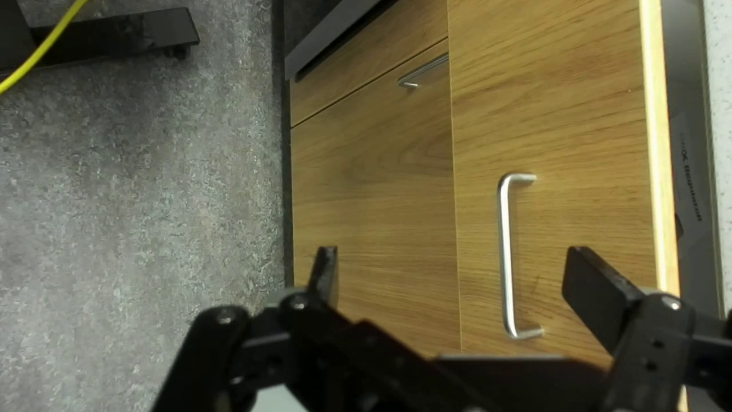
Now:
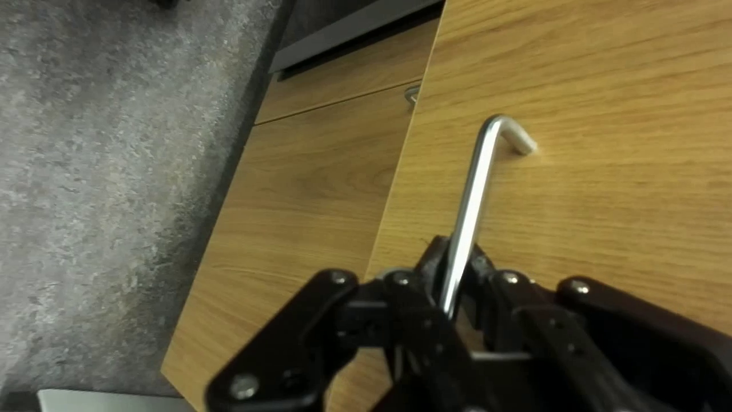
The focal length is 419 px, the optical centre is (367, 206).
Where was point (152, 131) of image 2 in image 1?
[215, 164]
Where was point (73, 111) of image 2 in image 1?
[154, 174]
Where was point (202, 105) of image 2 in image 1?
[244, 125]
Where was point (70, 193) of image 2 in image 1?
[179, 237]
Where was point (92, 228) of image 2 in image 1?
[205, 256]
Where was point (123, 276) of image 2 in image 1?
[241, 283]
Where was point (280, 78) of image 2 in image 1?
[297, 79]
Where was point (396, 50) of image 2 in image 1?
[381, 34]
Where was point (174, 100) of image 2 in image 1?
[221, 131]
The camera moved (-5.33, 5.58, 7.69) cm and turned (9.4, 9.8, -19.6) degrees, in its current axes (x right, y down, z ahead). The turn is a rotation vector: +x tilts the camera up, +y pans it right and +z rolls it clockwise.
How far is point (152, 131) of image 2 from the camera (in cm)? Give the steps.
Same point in image 1: (215, 164)
Lens distortion: small
With the camera's turn undone = (215, 164) rotated by (-9.4, -9.8, 19.6) degrees = (145, 167)
Shift in y = 167 - 131 = 36 px
Pixels from centre = 167 - 206 = -39 px
Depth = (focal length × move down - pixels from centre × move ahead) / shift = (419 × 5.58 - (-39) × 7.69) / 36 = (2338.02 - (-299.91)) / 36 = 2637.93 / 36 = 73.3 cm
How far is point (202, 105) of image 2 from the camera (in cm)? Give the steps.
Same point in image 1: (244, 125)
Lens distortion: small
With the camera's turn undone = (244, 125) rotated by (-9.4, -9.8, 19.6) degrees = (192, 141)
Shift in y = 141 - 105 = 36 px
Pixels from centre = 141 - 206 = -65 px
Depth = (focal length × move down - pixels from centre × move ahead) / shift = (419 × 5.58 - (-65) × 7.69) / 36 = (2338.02 - (-499.85)) / 36 = 2837.87 / 36 = 78.8 cm
